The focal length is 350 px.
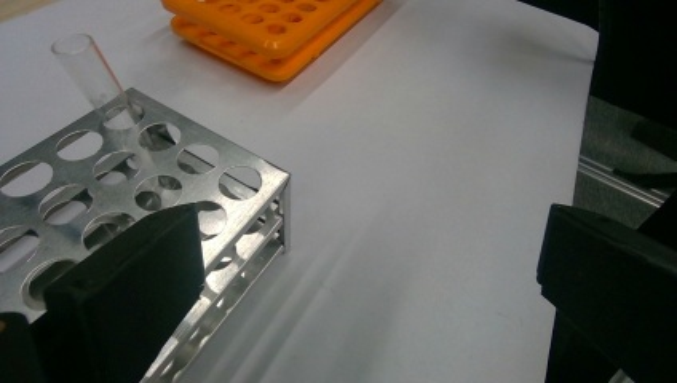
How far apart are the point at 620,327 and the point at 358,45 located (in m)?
0.339

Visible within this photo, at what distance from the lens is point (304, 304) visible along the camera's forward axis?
20.0 centimetres

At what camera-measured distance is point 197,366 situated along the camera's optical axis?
17.4 cm

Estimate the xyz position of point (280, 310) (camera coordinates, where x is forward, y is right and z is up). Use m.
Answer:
(0.196, -0.033, -0.067)

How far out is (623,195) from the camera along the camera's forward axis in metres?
1.168

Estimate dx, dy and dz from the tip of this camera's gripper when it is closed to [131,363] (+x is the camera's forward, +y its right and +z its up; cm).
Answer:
(-5.0, -4.8, -2.4)

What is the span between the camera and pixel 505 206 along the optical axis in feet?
0.853

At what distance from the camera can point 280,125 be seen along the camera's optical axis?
10.93 inches

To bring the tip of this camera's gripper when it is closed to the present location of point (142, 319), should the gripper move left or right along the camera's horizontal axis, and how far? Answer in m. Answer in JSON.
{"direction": "left", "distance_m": 0.047}

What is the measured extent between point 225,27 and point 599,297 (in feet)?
0.943

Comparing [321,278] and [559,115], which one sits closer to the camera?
[321,278]

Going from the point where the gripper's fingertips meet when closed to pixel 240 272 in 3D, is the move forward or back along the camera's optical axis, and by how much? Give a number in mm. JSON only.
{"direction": "forward", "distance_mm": 49}

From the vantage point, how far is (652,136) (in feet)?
4.331

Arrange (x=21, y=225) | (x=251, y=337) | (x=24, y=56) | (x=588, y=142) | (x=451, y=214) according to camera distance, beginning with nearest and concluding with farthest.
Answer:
(x=21, y=225)
(x=251, y=337)
(x=451, y=214)
(x=24, y=56)
(x=588, y=142)

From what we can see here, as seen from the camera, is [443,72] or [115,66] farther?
[443,72]

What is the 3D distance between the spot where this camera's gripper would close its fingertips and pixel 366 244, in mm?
117

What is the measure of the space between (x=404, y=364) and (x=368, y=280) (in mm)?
51

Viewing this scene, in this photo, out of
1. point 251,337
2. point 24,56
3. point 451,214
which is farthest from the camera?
point 24,56

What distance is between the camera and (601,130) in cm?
134.8

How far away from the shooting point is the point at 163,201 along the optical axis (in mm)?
143

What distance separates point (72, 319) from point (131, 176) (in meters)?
0.110

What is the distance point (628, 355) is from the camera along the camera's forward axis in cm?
6.6

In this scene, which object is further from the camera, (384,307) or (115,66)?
(115,66)

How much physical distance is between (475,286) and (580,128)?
0.698 feet

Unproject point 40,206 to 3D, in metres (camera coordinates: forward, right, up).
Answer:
(0.134, -0.116, -0.006)

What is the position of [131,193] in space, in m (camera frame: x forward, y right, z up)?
(0.142, -0.085, -0.001)

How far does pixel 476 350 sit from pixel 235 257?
0.145 metres
